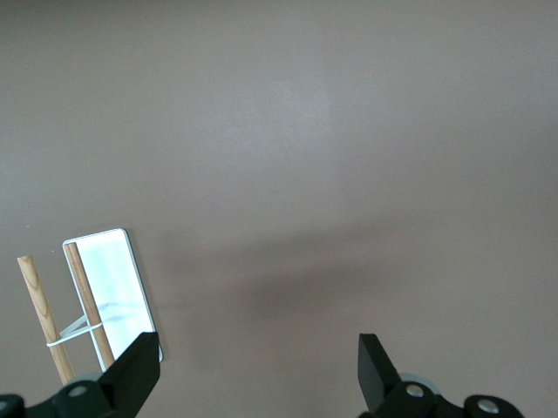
1. distance the spot at (110, 287) and the spot at pixel (357, 194)
I need it in cm. Return JSON.
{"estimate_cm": 43.1}
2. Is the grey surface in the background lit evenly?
No, it has a soft bright patch and some dim, blurry shadows.
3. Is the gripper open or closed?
Open, fingers far apart
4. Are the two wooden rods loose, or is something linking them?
They are linked by a thin white piece that runs across them.
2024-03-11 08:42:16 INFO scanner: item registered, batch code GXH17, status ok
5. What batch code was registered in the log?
GXH17
6. How far from the camera would you say the spot at (110, 287) is, in cm? Return JSON.
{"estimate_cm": 55.6}
